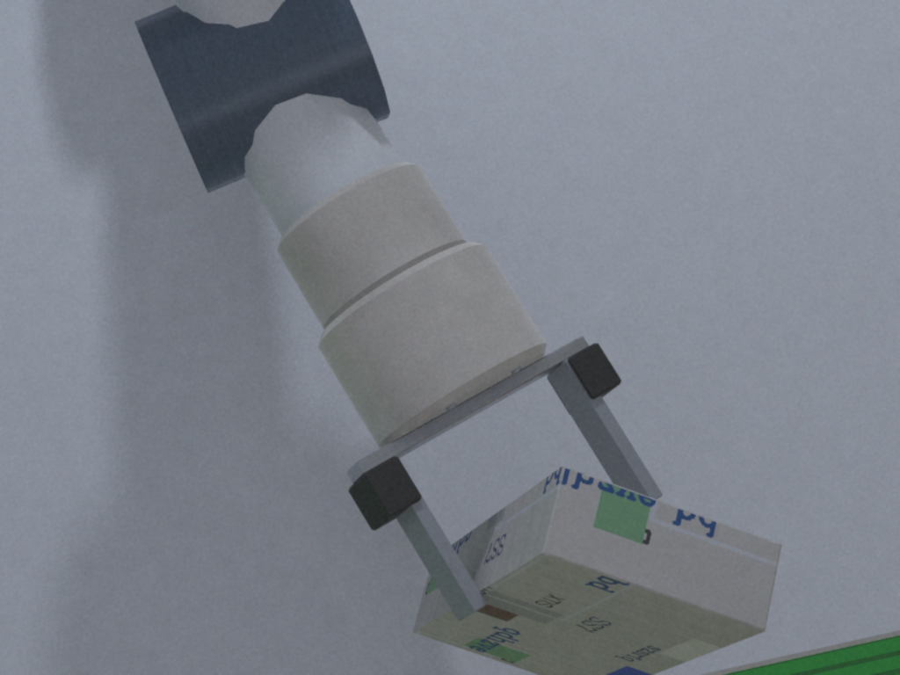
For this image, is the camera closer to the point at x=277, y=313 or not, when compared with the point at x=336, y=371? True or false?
False
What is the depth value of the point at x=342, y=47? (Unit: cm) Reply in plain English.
The picture puts the point at x=342, y=47 at a depth of 79.1 centimetres.
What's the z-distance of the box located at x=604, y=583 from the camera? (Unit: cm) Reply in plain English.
Relative to the camera, the box located at x=604, y=583 sits at a depth of 71.6 centimetres.
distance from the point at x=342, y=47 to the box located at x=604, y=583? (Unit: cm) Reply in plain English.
The vector from the point at x=342, y=47 to the box located at x=604, y=583 has a length of 24.9 centimetres.
